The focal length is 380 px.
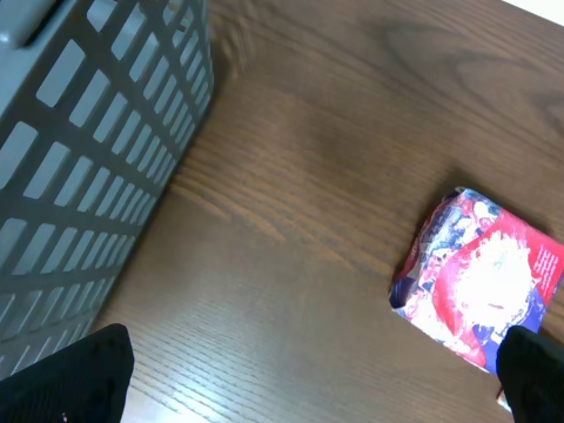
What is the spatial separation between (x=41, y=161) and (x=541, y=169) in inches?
17.42

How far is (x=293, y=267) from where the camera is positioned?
0.376 metres

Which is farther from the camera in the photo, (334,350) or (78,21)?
(334,350)

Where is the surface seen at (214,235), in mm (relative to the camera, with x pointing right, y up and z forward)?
(-65, -24, 381)

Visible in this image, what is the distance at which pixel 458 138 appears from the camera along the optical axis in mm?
396

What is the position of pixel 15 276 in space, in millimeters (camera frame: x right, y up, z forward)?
(-137, -34, 207)

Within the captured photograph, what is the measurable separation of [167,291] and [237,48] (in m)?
0.261

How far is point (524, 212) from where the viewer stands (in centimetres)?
38.3

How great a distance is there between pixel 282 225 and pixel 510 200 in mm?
243

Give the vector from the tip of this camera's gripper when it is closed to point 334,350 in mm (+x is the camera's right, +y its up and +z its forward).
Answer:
(44, -100, 269)

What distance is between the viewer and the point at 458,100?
40.2 cm

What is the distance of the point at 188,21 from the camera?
26.2 cm

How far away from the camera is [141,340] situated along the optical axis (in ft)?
1.203

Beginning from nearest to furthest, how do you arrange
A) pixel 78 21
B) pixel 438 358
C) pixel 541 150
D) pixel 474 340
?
pixel 78 21 → pixel 474 340 → pixel 438 358 → pixel 541 150

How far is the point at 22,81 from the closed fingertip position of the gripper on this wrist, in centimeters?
14.1

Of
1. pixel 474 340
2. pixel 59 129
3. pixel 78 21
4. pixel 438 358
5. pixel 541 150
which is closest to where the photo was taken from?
pixel 78 21

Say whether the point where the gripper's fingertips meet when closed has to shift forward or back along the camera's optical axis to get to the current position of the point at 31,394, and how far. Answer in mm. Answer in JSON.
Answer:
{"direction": "back", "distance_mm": 28}

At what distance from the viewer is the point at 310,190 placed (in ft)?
1.273

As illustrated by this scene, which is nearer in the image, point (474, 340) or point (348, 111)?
point (474, 340)

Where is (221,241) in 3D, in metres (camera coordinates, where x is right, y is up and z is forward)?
(-0.058, -0.029, 0.380)

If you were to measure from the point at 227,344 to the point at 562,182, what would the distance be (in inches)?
15.33

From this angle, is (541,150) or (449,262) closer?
(449,262)

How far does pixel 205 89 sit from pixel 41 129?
0.667 feet

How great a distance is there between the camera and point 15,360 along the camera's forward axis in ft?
0.815

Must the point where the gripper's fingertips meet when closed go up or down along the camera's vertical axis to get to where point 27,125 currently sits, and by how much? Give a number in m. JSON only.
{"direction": "up", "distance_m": 0.070}

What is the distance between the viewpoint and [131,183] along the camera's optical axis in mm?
294

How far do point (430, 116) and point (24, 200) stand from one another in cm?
36.6
